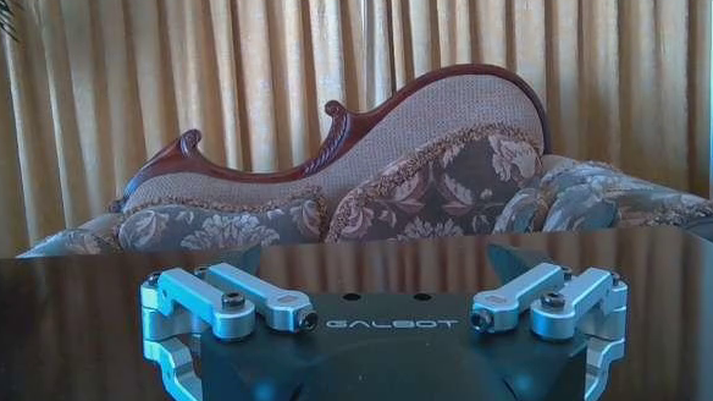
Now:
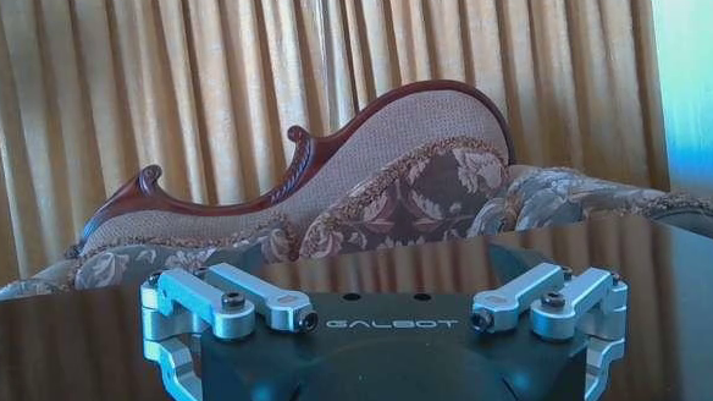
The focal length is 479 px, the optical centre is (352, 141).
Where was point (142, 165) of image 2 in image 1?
[182, 128]
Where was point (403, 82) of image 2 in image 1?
[442, 63]
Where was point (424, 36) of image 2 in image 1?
[467, 16]
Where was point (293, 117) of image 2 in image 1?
[331, 91]
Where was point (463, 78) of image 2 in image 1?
[504, 63]
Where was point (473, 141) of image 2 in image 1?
[509, 128]
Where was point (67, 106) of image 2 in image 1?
[114, 66]
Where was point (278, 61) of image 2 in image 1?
[319, 33]
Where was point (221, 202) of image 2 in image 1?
[256, 169]
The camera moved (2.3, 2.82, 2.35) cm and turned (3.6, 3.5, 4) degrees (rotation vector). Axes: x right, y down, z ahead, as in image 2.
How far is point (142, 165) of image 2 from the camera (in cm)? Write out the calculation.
Match in image 1: (182, 128)
Lens distortion: small
With the camera's turn undone = (182, 128) rotated by (-3.6, -3.5, -4) degrees = (149, 171)
Parallax in x = 149 - 142 = 7 px, too small to triangulate
Depth by eye ~ 231.7 cm
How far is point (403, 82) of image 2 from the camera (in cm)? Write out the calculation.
Match in image 1: (442, 63)
Lens distortion: small
With the camera's turn undone = (442, 63) rotated by (-3.6, -3.5, -4) degrees = (407, 89)
Parallax in y = 89 - 82 = 7 px, too small to triangulate
Depth by eye ~ 237.8 cm
